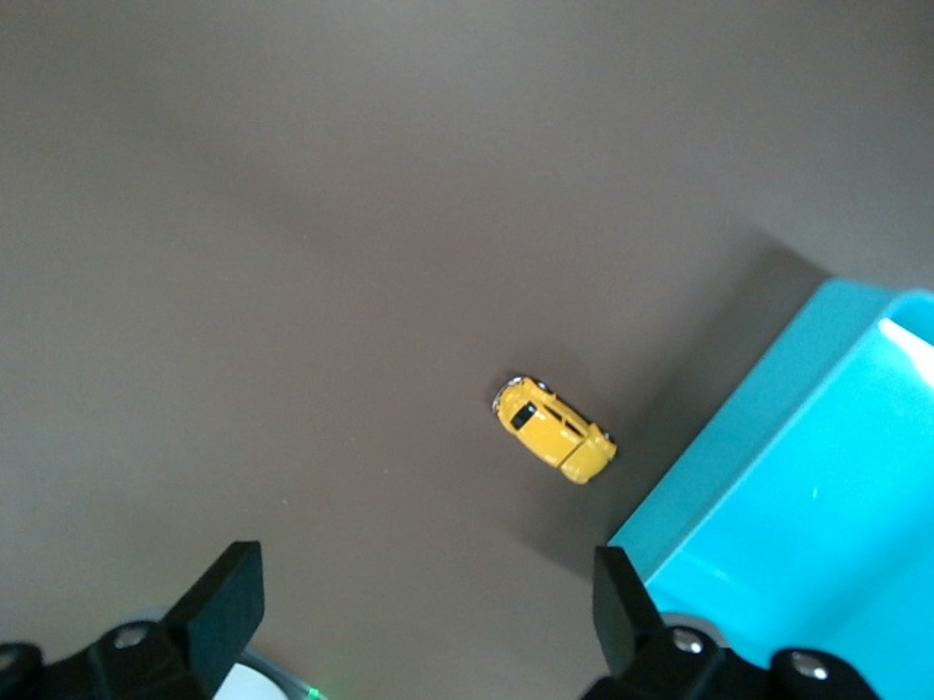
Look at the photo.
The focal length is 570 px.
| the yellow beetle car end-to-end length | 106 millimetres |
| width (the yellow beetle car) | 47 millimetres |
